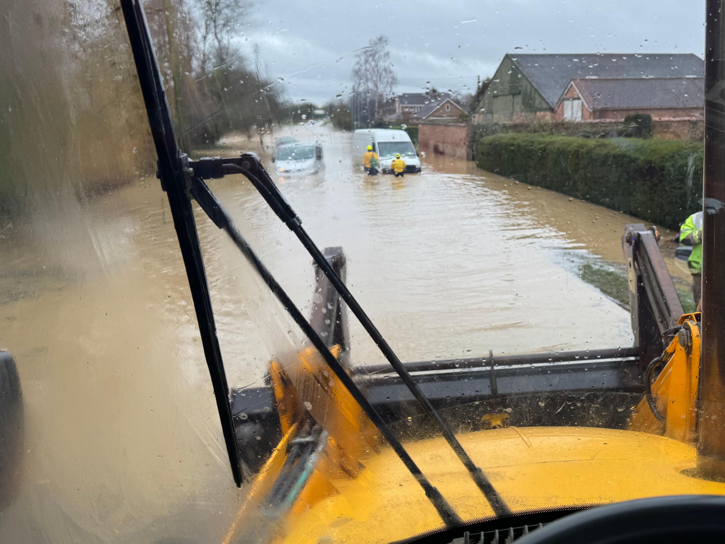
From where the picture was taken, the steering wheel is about 0.787m away.
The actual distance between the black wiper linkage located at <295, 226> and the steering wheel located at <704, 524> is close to 0.558m.
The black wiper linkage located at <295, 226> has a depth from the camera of 0.993m.
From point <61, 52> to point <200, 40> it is 0.150m.
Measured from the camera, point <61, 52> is 0.894m away.
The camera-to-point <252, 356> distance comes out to 1.057m.
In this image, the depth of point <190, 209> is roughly 0.912m.
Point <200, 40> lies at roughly 0.967m from the camera.
